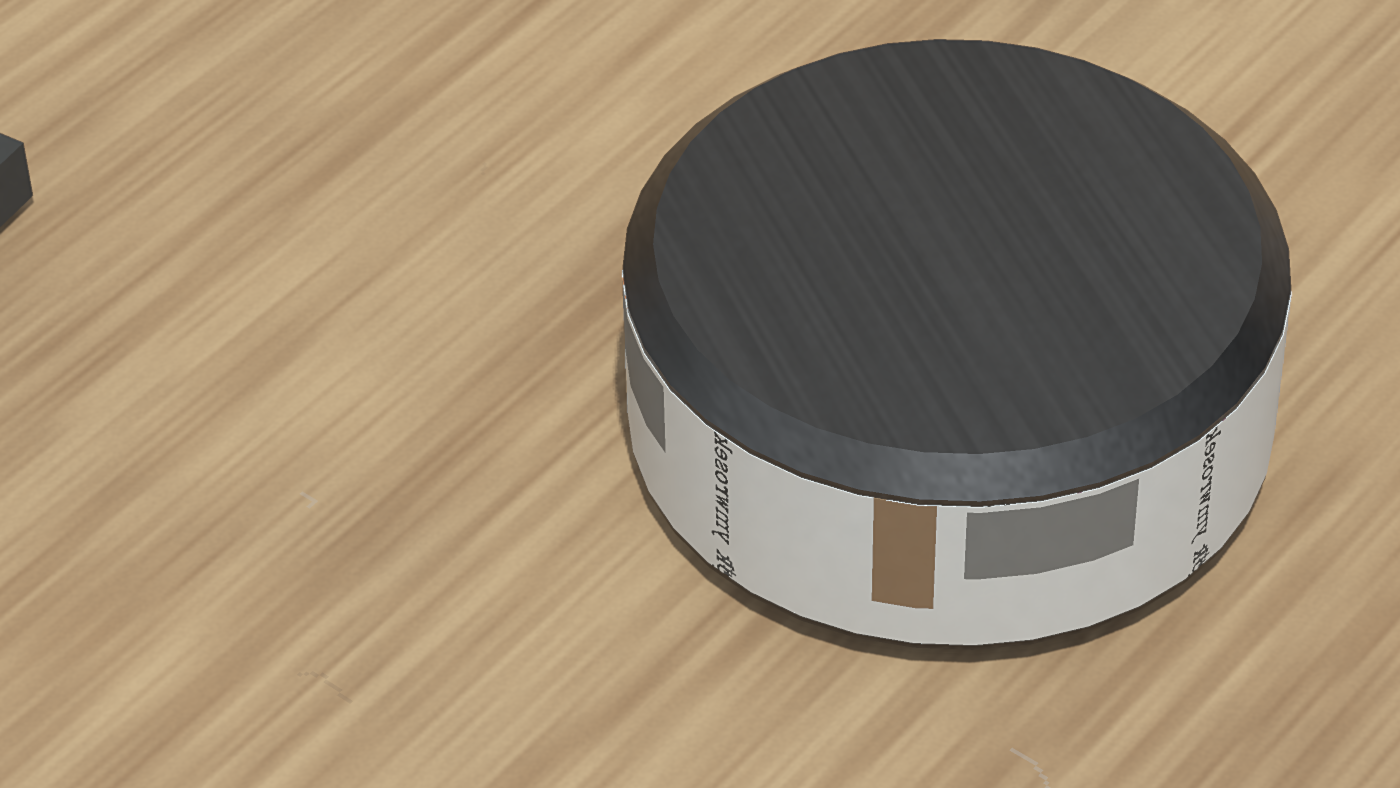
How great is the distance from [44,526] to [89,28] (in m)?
0.101

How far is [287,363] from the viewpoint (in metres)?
0.545

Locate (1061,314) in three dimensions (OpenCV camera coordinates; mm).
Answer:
(45, -10, 499)

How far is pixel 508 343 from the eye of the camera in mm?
547

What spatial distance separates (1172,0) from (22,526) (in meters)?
0.189

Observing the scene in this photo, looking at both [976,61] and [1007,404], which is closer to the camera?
[1007,404]

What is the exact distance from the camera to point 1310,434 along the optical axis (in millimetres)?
532

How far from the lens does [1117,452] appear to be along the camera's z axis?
0.485 m

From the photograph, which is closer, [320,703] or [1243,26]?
[320,703]

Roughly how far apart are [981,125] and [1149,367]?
0.049 meters

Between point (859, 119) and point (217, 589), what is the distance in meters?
0.103

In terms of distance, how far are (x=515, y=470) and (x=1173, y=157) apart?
0.095 m

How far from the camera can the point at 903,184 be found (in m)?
0.516

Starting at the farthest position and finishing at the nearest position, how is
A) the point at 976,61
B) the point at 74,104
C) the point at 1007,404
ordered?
the point at 74,104
the point at 976,61
the point at 1007,404

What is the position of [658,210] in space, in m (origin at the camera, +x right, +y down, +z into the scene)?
(-0.005, -0.023, 0.514)

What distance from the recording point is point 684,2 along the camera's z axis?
597mm

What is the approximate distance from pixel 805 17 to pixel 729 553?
11.7 cm

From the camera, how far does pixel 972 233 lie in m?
0.510

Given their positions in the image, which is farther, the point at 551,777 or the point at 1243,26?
the point at 1243,26

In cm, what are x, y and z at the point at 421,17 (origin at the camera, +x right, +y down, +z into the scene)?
(-4.1, -5.6, 59.6)

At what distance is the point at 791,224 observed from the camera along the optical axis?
511 mm

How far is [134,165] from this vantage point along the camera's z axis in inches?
22.59

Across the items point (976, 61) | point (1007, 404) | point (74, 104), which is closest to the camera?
point (1007, 404)
